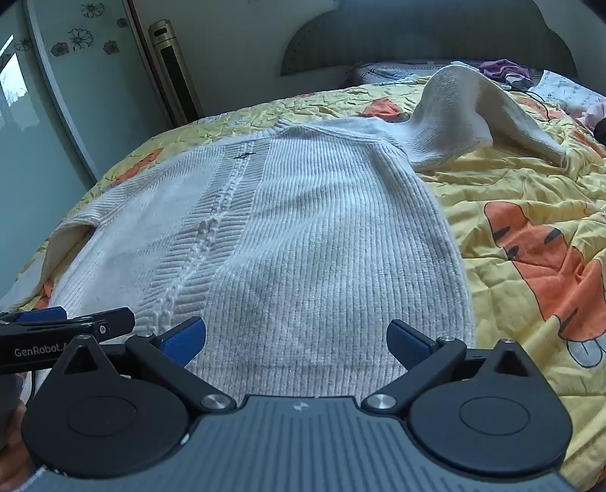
Q: Is point (407, 86) in excess of 0.28m from the lens?
A: yes
Q: Distance of point (459, 46) from the lens?
A: 1.083m
Q: What's the range from the camera to point (256, 30)?
A: 1.155m
Q: Need the closer of point (283, 38) and point (183, 161) to the camera.
A: point (183, 161)
Q: Of point (136, 121) and point (144, 232), which is a longer way from the camera?
A: point (136, 121)
Q: Between point (256, 30) and point (136, 121), how far is it?
A: 0.807m
